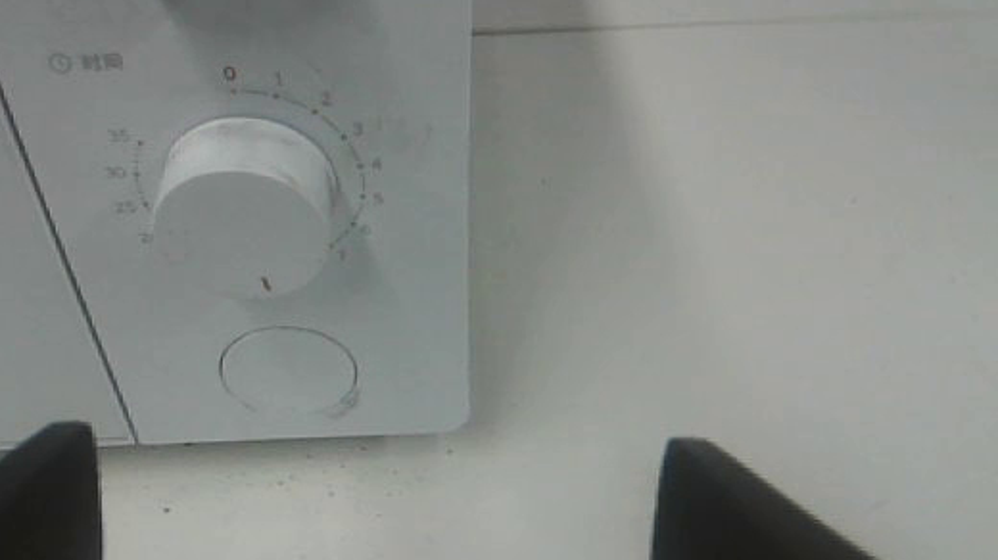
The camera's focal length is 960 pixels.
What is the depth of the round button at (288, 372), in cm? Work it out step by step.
Actual size ≈ 3.5 cm
Opposite edges: (219, 372), (356, 372)
Size in the image = 356 - 219 = 137 px
Distance from the camera = focal length · actual size / size in the image = 960 · 3.5 / 137 = 24.5 cm
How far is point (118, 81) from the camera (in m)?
0.18
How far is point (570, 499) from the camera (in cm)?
26.6
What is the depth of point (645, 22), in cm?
44.6
